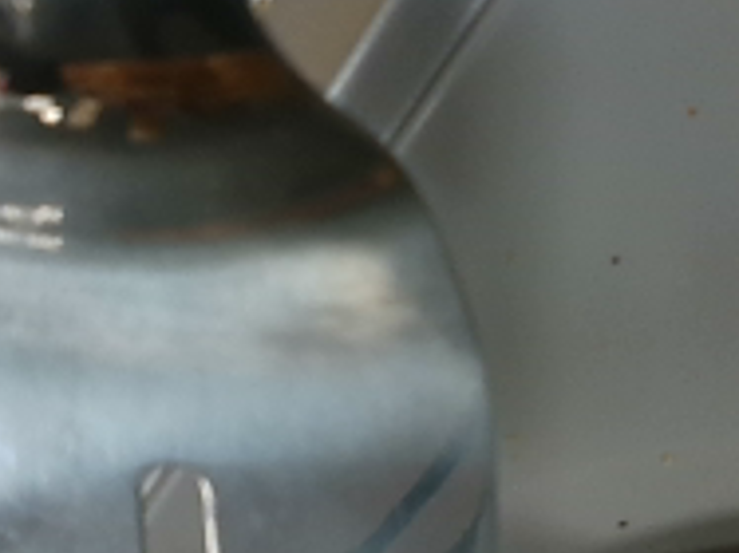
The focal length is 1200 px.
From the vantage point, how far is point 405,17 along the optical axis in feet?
0.416

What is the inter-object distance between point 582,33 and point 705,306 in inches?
1.50

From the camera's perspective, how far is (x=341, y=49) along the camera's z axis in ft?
0.421

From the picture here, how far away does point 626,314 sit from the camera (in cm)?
14.6

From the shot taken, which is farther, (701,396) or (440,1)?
(701,396)

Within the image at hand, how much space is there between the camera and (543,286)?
142 millimetres

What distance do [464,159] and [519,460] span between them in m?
0.041

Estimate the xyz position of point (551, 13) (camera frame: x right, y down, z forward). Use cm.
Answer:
(1.9, -2.8, 12.9)

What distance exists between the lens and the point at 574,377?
0.486 feet

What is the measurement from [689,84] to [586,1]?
0.051 ft

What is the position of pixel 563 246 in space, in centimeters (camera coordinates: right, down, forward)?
(2.2, -0.3, 14.1)

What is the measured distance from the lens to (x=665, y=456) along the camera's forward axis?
6.12 inches

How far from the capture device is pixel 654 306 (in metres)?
0.146

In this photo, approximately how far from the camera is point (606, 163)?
0.449 ft

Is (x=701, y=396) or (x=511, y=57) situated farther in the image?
(x=701, y=396)

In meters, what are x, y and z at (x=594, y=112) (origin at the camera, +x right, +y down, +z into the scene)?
(0.025, -0.018, 0.134)

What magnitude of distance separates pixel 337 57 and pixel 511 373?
0.045m

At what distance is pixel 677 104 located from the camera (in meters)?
0.135

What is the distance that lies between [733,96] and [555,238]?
25mm

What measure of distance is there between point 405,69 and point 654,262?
3.9 cm
